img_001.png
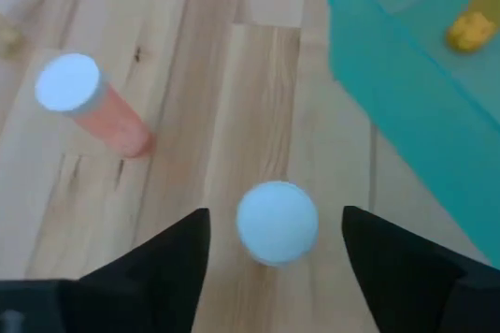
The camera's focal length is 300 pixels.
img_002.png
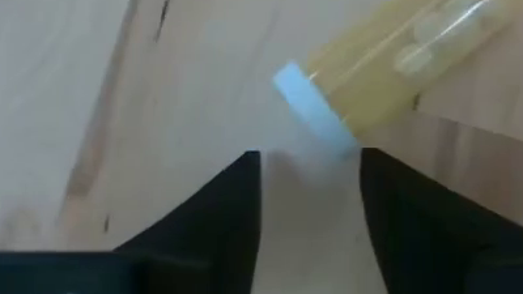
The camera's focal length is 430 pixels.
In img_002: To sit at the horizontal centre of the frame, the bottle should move left.
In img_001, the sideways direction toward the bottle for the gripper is left.
